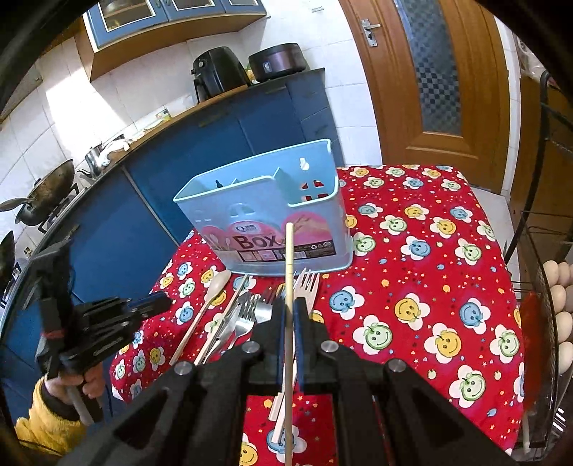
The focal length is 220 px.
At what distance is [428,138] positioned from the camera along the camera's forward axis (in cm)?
98.6

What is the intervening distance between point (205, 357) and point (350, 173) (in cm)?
41.8

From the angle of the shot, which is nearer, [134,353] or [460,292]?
[460,292]

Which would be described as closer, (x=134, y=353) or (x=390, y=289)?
(x=390, y=289)

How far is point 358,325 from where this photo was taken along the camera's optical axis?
0.208 meters

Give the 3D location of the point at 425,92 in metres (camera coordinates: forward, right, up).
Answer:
(0.796, 0.766, 0.865)

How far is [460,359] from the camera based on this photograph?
0.137m

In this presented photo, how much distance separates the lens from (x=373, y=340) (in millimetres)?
192

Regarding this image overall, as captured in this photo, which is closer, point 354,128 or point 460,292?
point 460,292

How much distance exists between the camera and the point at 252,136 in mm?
837

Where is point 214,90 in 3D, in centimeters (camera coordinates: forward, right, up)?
(81.8, -35.1, 77.1)

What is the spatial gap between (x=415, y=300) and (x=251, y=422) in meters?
0.212

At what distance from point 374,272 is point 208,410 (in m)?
0.234

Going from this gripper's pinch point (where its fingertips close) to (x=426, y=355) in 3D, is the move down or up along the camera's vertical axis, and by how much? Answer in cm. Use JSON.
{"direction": "down", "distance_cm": 6.3}

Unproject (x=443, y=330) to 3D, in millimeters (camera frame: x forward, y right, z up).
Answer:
(165, 154, -80)

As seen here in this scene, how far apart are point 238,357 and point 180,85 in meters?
1.429

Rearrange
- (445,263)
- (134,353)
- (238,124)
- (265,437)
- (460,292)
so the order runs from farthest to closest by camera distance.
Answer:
(238,124), (134,353), (445,263), (460,292), (265,437)

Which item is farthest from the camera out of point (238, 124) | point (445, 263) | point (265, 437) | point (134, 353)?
point (238, 124)

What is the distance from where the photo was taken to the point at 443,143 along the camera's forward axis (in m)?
0.948

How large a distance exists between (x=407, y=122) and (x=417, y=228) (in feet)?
3.819

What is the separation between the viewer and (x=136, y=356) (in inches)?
10.48

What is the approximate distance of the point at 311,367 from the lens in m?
0.073

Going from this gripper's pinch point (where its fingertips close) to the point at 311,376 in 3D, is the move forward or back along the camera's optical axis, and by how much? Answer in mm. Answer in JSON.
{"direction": "back", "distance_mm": 60}

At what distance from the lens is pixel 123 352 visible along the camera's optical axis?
0.915 ft

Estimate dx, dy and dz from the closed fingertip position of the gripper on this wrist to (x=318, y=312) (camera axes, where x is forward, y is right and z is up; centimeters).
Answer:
(10.8, 3.5, -3.4)

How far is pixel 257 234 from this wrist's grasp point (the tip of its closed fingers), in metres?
0.126

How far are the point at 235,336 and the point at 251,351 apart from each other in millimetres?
190
